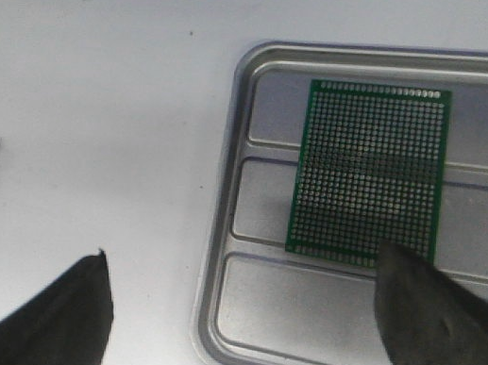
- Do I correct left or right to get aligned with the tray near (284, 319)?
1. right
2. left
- 1. right
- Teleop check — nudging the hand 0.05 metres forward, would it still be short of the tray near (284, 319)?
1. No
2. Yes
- 2. Yes
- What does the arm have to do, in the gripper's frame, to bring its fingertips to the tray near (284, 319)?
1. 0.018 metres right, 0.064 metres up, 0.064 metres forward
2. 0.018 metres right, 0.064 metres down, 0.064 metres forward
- 2. 0.018 metres right, 0.064 metres down, 0.064 metres forward
